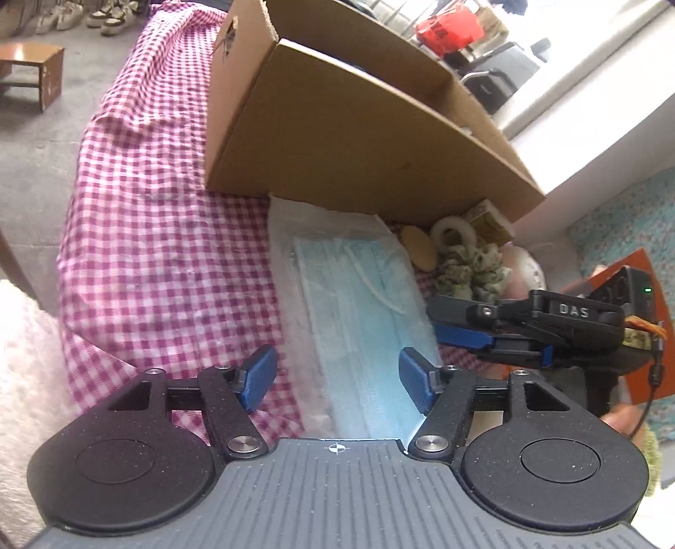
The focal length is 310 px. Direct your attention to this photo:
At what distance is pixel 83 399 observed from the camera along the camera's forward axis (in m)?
0.10

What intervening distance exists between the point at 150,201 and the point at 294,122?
0.338 feet

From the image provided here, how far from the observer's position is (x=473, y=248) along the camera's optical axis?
0.953ft

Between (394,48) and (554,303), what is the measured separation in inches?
16.50

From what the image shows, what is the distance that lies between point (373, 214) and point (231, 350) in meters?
0.17

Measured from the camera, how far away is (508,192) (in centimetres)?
29.9

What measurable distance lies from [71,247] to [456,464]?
19.5cm

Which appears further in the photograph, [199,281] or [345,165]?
[345,165]

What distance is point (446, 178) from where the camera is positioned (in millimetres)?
251

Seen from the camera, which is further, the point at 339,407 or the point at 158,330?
the point at 339,407

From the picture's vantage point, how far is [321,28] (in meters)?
0.32

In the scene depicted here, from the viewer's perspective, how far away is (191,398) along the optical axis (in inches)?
3.37

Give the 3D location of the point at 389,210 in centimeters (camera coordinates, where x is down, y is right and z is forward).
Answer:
(-6.1, 4.6, 27.9)

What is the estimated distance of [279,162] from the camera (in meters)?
0.19

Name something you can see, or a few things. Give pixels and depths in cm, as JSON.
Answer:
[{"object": "mask packet", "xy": [350, 304], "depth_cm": 21.8}, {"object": "cardboard box", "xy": [355, 144], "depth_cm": 19.5}]

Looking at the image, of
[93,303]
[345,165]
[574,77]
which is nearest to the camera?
[93,303]

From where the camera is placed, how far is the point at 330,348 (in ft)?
0.64

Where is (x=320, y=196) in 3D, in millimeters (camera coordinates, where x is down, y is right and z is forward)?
(-62, -13, 236)
